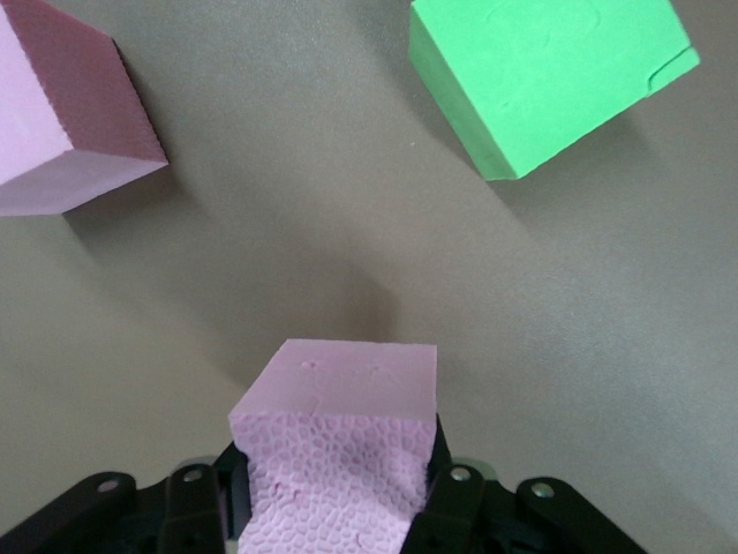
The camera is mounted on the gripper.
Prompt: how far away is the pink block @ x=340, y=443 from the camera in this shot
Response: 12.3 centimetres

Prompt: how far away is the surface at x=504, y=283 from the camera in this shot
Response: 20.4 centimetres

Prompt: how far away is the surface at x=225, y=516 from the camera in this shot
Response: 10.8 centimetres

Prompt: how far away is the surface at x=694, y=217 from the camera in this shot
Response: 19.2 centimetres

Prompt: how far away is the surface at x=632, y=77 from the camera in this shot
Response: 13.0 centimetres

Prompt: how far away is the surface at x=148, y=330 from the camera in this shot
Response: 22.3 centimetres

